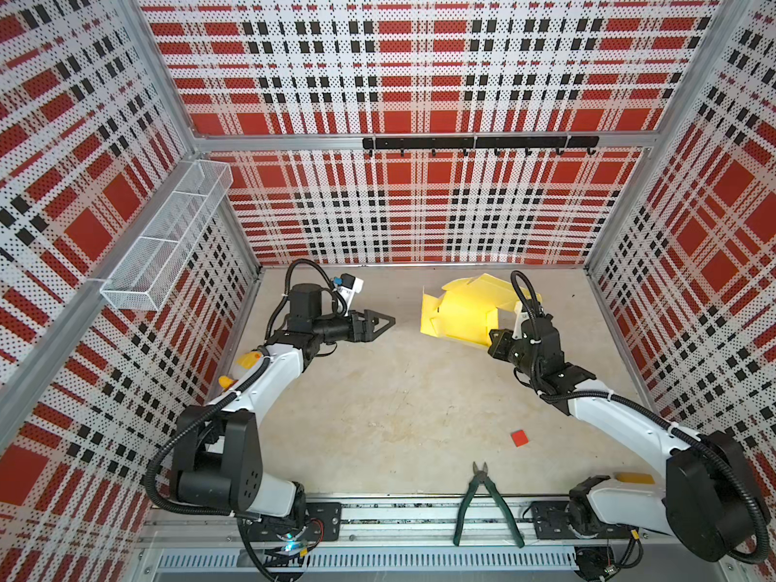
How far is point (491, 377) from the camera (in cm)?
96.7
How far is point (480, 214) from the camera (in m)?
1.134
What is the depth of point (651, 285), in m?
0.980
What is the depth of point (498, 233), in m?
1.200
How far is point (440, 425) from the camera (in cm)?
88.6
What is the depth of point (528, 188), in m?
1.055
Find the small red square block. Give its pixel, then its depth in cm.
(519, 437), 86.8 cm
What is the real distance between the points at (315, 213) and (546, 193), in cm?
71.1
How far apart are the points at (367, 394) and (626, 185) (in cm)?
94.5
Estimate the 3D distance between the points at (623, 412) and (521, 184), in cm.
72.7
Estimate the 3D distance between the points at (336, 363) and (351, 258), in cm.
42.8
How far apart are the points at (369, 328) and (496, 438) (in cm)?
42.7
